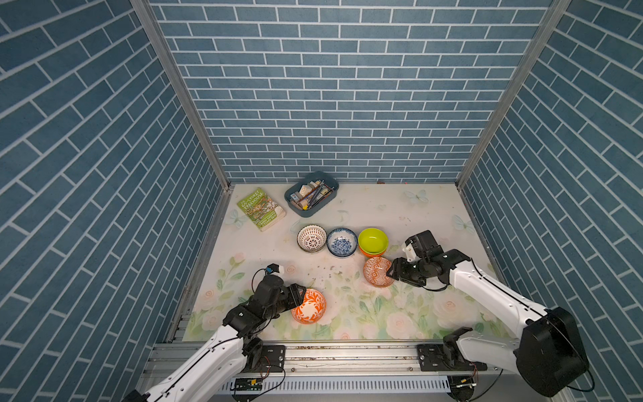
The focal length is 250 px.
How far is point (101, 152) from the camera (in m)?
0.597
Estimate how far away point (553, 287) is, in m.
0.749
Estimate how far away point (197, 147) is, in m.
1.022
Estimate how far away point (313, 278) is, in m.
0.921
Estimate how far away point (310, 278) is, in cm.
92.3
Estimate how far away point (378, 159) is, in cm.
115.9
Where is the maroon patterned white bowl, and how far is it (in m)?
(311, 238), 0.995 m
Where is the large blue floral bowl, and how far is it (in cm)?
(341, 242), 98.8 cm
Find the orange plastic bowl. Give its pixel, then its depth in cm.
(366, 254), 91.7 cm
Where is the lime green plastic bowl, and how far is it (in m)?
(372, 241), 0.985 m
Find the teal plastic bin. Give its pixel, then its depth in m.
(316, 192), 1.160 m
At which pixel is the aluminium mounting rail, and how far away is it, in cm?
(303, 359), 76.3 cm
